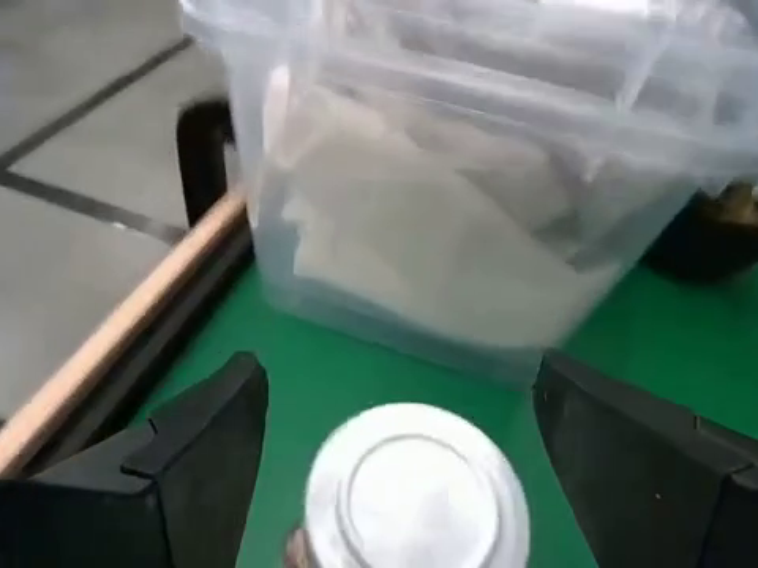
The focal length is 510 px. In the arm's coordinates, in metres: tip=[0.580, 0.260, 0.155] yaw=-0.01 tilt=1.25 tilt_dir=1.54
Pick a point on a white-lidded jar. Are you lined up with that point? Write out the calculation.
White-lidded jar: pixel (414, 485)
Spot straight below the gripper: (394, 407)
Offset right in the image ≈ 0.003 m
Offset up in the image ≈ -0.017 m
Image right, in the arm's axes = (cos(yaw), sin(yaw)) = (cos(-0.01), sin(-0.01)) = (1.000, -0.010)
Image up, in the arm's axes = (-sin(yaw), cos(yaw)) = (0.010, 1.000)
Move = offset right · image right + offset up · image up = 0.003 · (1.000, -0.010) + (-0.017) · (0.010, 1.000) = (0.003, -0.017) m
New position = tip + move = (0.580, 0.260) + (0.003, -0.017) = (0.583, 0.243) m
Distance to move = √(0.003² + (-0.017)²) = 0.017 m
Lined up (within 0.02 m)? 0.017 < 0.02, so yes
